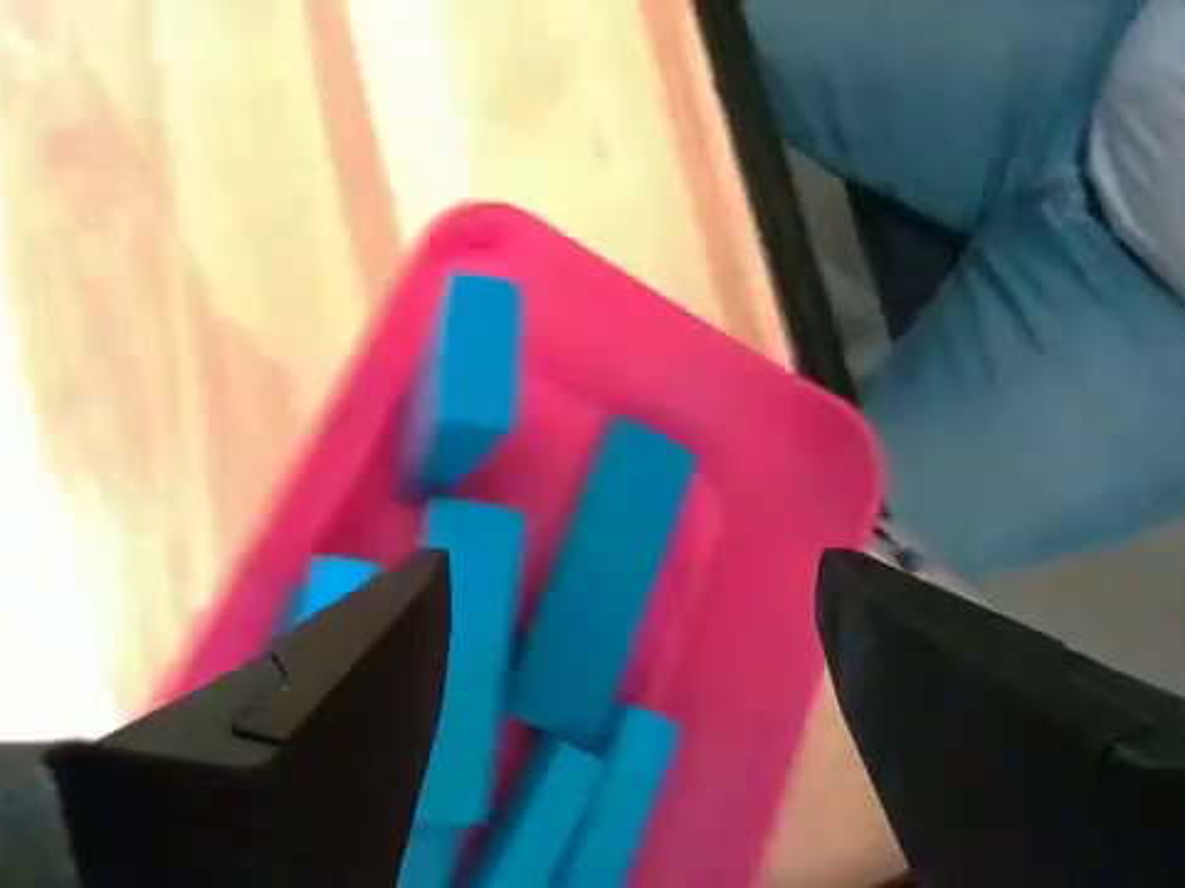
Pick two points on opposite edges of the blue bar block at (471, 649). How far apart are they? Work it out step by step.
Actual size ≈ 7.3 cm
Edges: (467, 826), (475, 505)
Apparent size = √((475 − 467)² + (826 − 505)²) = 321 px
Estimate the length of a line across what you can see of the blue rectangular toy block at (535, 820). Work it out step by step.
Actual size ≈ 1.7 cm
Edges: (509, 809), (572, 837)
Apparent size = √((572 − 509)² + (837 − 809)²) = 69 px
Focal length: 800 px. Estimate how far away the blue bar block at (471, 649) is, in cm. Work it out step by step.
Distance from the camera = focal length × actual size / apparent size = 800 × 7.3 / 321 = 18.2 cm
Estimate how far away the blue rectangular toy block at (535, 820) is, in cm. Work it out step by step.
Distance from the camera = focal length × actual size / apparent size = 800 × 1.7 / 69 = 19.7 cm
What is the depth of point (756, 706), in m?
0.195
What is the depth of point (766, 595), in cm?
21.3
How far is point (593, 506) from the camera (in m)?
0.224
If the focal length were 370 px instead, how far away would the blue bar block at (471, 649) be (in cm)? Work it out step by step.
Distance from the camera = focal length × actual size / apparent size = 370 × 7.3 / 321 = 8.4 cm
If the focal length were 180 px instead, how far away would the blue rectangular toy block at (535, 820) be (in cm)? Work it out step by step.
Distance from the camera = focal length × actual size / apparent size = 180 × 1.7 / 69 = 4.4 cm
